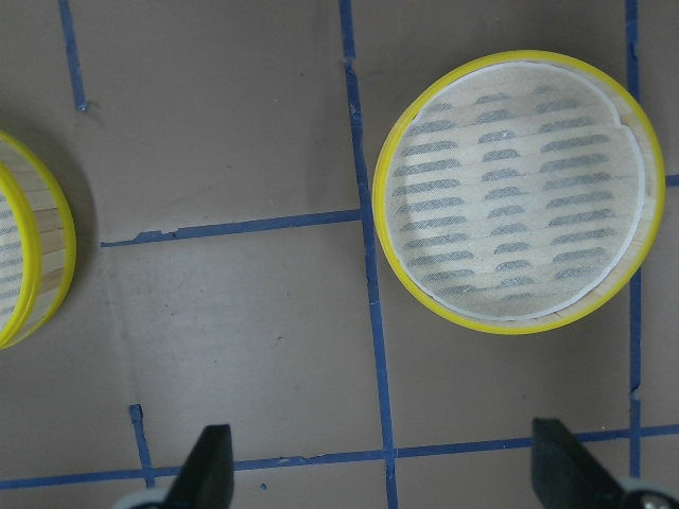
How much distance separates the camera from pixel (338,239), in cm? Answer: 45.3
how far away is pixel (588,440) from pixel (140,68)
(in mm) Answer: 541
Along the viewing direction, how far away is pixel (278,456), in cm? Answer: 49.2
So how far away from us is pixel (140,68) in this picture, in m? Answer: 0.433
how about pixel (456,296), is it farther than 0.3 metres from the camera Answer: yes
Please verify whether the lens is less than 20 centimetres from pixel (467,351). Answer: no
